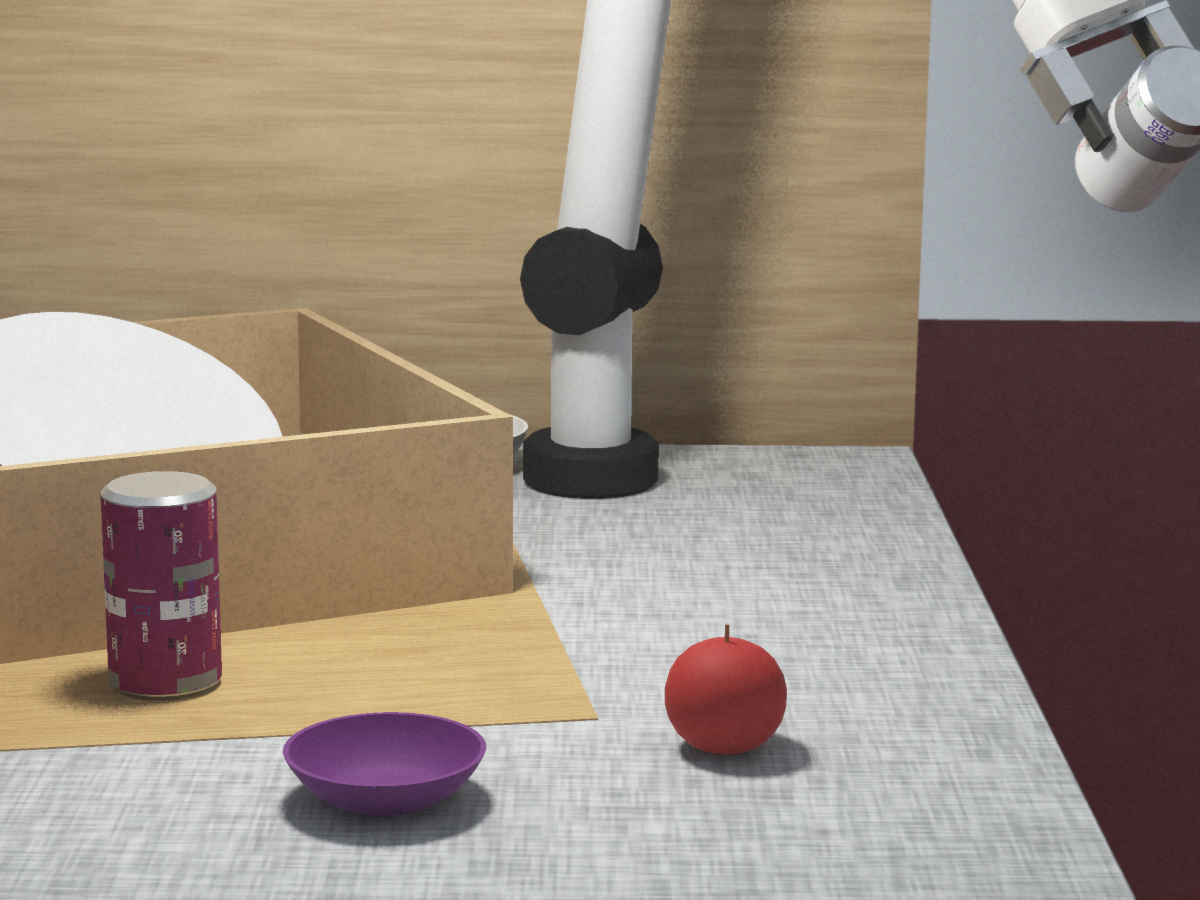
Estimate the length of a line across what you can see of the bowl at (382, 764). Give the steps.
Real span ≈ 10.1 cm
Edge pixels: (288, 764), (478, 764)
Apparent span = 478 - 288 = 190 px
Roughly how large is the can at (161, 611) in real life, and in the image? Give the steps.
Real span ≈ 13.2 cm
Edge pixels: (157, 471), (165, 699)
Apparent span = √((165 - 157)² + (699 - 471)²) = 228 px
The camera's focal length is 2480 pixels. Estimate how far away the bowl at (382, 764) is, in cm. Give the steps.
Depth = focal length · real span / apparent span = 2480 · 10.1 / 190 = 131.8 cm
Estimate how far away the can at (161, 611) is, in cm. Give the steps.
Depth = focal length · real span / apparent span = 2480 · 13.2 / 228 = 143.6 cm
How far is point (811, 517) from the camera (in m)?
1.82
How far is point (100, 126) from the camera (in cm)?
203.0
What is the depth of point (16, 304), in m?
2.07
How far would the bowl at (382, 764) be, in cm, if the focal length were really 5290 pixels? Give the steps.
Depth = focal length · real span / apparent span = 5290 · 10.1 / 190 = 281.2 cm
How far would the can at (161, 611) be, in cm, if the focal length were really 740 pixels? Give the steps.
Depth = focal length · real span / apparent span = 740 · 13.2 / 228 = 42.8 cm
